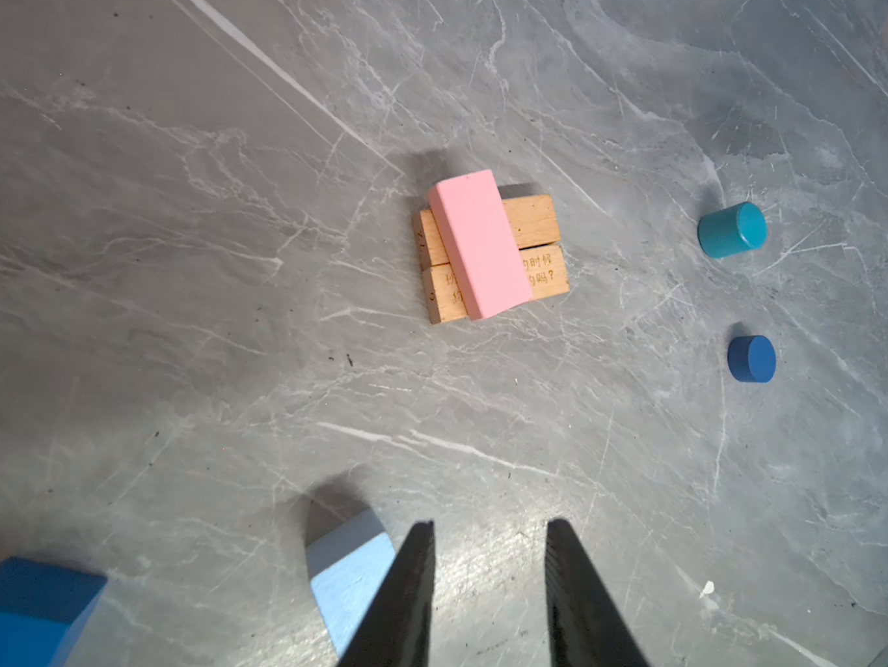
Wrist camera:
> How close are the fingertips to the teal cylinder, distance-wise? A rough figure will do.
Approximately 26 cm
